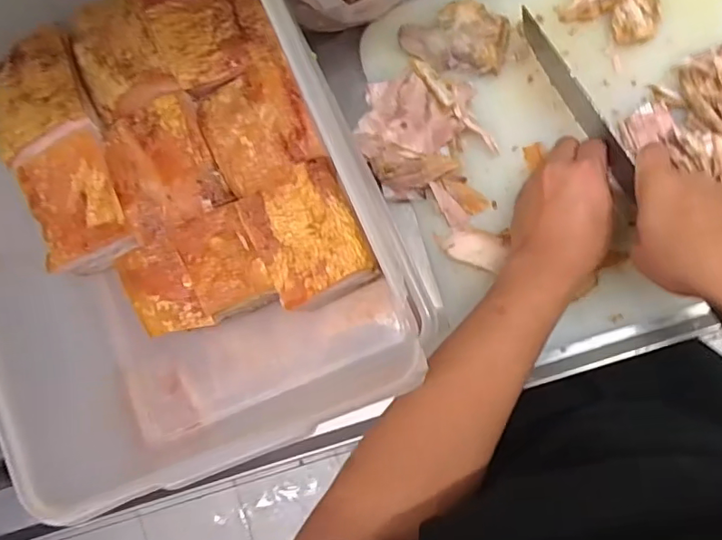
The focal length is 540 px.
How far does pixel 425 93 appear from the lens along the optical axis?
47.8cm

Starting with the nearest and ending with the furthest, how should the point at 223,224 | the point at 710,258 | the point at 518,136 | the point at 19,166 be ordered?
1. the point at 710,258
2. the point at 223,224
3. the point at 19,166
4. the point at 518,136

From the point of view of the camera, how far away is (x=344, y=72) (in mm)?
534

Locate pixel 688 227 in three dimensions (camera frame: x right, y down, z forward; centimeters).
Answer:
(21.0, -2.7, 32.3)

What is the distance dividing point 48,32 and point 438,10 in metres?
0.311

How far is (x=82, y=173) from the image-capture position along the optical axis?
41.0 centimetres

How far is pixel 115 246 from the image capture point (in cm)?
42.5

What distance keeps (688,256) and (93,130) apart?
16.64 inches

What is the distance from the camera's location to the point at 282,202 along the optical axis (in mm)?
365

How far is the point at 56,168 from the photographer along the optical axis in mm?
416

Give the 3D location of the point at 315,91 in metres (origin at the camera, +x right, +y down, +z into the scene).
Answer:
(-0.026, -0.108, 0.329)

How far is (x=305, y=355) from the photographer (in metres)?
0.415

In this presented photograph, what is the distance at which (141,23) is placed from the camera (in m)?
0.402

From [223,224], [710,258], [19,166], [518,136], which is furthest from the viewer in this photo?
[518,136]

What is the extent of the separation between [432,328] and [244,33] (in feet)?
0.843

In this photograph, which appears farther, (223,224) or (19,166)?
(19,166)

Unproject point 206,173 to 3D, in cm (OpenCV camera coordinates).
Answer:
(-10.6, -6.8, 39.0)

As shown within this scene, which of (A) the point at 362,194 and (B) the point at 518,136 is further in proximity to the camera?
(B) the point at 518,136

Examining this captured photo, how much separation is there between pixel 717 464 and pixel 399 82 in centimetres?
38.7

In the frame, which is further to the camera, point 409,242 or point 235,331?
point 409,242

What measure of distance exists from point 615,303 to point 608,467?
239 millimetres

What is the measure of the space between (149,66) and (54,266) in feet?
0.532

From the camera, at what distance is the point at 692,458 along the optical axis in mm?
248
